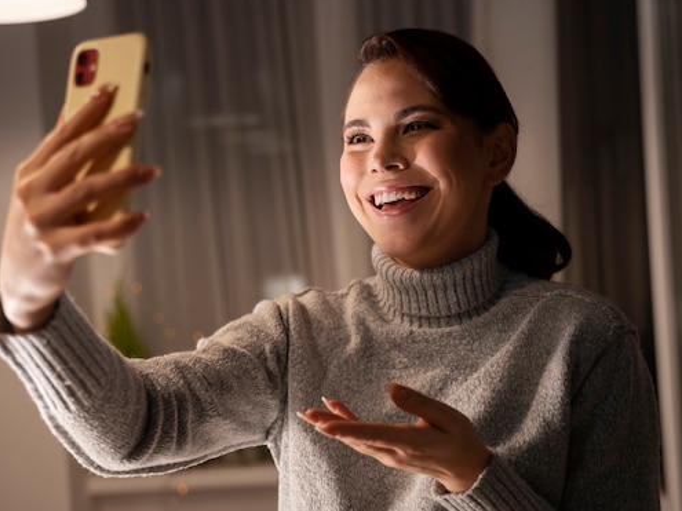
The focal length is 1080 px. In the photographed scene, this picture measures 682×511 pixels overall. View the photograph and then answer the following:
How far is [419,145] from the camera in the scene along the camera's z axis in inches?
50.4

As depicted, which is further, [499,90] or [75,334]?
[499,90]

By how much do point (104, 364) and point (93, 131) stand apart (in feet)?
0.82

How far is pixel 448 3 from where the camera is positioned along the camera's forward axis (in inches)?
126

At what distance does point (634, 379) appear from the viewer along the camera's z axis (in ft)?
4.07

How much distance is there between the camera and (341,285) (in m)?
3.23

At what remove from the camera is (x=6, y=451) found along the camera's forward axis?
320cm

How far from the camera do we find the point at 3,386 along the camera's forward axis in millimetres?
3193

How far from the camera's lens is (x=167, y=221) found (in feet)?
11.2

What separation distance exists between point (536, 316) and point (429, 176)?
0.68 feet

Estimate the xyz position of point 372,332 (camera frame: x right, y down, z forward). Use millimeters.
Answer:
(39, 96, 1356)

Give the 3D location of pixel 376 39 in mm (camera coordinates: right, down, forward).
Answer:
(44, -264, 1329)

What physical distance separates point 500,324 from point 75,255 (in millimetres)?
596

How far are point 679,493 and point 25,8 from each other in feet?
5.79

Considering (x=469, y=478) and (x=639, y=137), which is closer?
(x=469, y=478)

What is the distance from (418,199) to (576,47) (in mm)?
1861

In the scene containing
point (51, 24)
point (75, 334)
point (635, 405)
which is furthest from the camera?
point (51, 24)

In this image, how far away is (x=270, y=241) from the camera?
3.42 m

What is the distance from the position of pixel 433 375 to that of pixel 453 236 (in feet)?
0.56

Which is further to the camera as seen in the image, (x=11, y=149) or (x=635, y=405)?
(x=11, y=149)

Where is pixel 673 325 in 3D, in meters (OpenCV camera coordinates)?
(0.74, 0.16, 2.43)

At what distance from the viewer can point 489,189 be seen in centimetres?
139

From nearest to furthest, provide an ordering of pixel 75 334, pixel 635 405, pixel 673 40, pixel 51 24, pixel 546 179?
pixel 75 334, pixel 635 405, pixel 673 40, pixel 546 179, pixel 51 24
